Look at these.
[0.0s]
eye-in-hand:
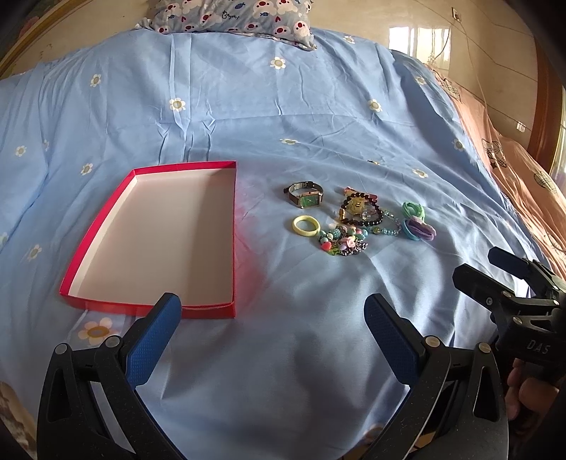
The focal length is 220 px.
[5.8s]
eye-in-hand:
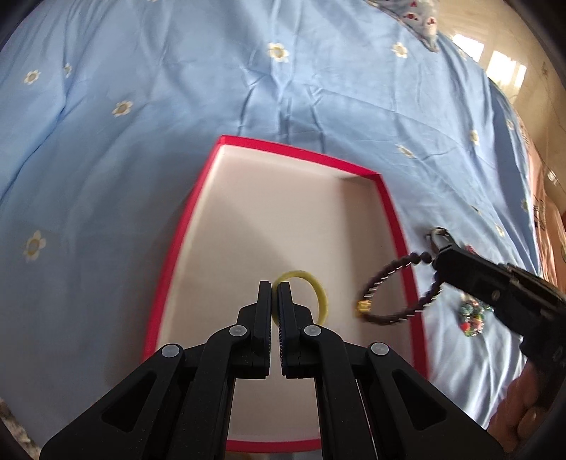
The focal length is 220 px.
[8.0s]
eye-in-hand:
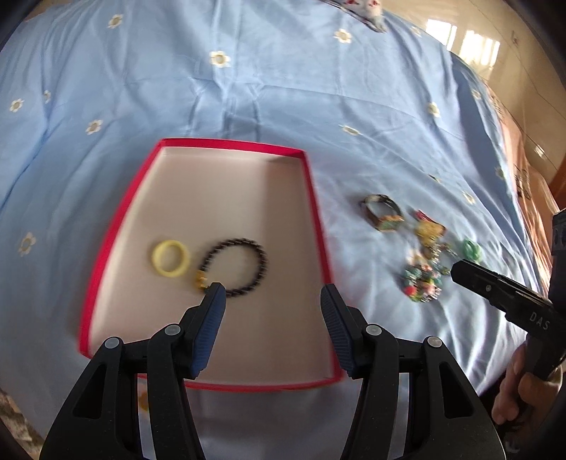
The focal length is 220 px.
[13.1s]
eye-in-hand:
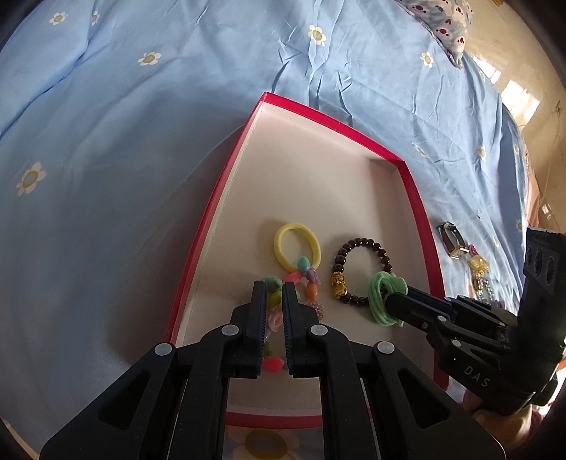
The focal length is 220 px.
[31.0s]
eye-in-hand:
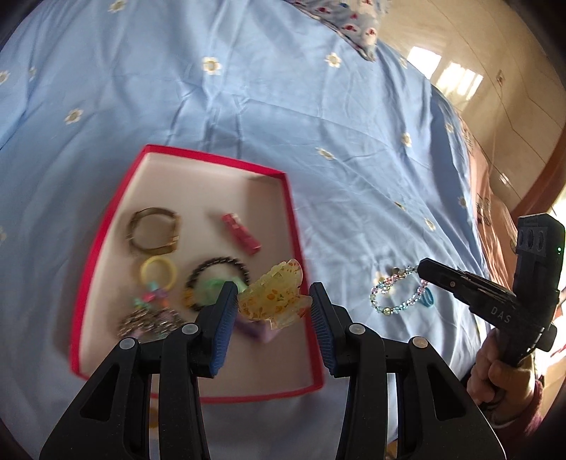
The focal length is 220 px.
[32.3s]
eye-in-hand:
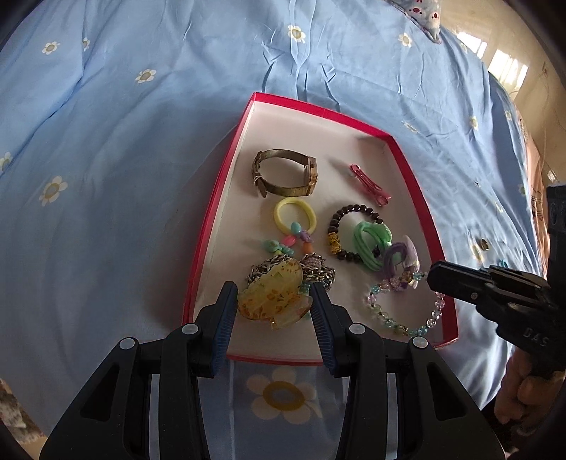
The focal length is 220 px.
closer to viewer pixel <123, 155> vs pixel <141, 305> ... Pixel <141, 305>
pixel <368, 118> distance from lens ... 13.2 in
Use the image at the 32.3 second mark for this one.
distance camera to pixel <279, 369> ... 4.7 in
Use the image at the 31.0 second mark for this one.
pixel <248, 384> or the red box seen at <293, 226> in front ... Pixel <248, 384>
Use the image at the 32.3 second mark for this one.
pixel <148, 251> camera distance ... 5.4 in
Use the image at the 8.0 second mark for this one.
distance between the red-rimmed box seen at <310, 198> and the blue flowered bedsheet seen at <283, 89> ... 12.9 in
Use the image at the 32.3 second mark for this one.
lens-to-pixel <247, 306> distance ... 4.1 in
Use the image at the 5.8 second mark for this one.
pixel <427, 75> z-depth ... 13.6 in
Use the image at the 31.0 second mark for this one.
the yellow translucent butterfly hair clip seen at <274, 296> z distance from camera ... 4.2 in
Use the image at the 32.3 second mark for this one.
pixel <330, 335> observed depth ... 3.0 in
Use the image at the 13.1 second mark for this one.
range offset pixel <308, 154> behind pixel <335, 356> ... 6.0 in
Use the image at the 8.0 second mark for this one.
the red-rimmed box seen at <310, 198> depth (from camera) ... 9.9 in
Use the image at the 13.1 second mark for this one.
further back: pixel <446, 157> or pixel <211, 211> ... Pixel <446, 157>
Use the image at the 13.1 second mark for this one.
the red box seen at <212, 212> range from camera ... 4.9 in
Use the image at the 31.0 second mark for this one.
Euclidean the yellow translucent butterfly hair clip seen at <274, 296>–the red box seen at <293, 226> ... 6.4 in
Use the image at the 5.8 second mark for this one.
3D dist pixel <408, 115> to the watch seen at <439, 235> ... 12.7 in
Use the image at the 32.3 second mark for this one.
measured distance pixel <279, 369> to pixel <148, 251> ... 4.7 in
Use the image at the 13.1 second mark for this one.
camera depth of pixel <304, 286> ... 5.5 in
